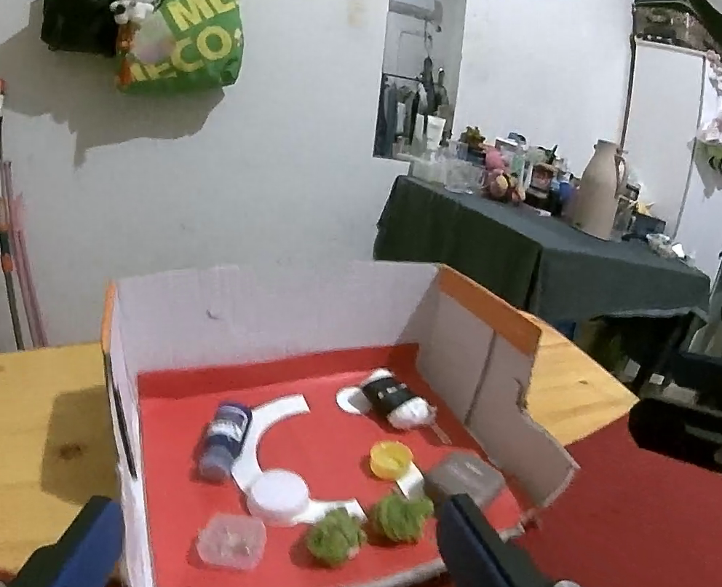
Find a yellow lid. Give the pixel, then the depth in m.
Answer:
(390,458), 0.312 m

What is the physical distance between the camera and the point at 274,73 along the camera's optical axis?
1337 mm

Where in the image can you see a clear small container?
[231, 540]

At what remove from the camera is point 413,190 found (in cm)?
152.1

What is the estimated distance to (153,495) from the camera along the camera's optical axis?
25.2cm

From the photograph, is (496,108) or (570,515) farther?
(496,108)

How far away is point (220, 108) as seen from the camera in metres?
1.320

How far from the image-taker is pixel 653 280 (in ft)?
4.143

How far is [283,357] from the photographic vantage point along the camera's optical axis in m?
0.387

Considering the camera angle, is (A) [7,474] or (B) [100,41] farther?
(B) [100,41]

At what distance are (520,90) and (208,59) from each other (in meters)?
1.229

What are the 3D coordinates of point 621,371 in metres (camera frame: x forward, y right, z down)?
(1.862, 1.261, 0.301)

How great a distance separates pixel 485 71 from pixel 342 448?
168.4 centimetres

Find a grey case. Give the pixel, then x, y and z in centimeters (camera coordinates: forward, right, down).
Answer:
[465,480], at (28.4, 7.6, 12.4)

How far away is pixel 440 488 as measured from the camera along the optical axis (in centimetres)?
27.7

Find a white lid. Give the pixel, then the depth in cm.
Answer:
(278, 496), 25.9 cm

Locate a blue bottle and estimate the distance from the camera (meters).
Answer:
(226, 438), 0.286 meters

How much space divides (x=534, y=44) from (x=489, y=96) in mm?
368

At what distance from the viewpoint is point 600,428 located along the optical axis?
416 mm

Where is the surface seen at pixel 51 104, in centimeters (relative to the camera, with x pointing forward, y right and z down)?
(108.8, -92.6, -66.5)

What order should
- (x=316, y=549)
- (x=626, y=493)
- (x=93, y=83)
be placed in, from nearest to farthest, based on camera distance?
(x=316, y=549) → (x=626, y=493) → (x=93, y=83)

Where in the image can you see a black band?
(394, 395)

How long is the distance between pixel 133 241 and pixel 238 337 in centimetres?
121.1
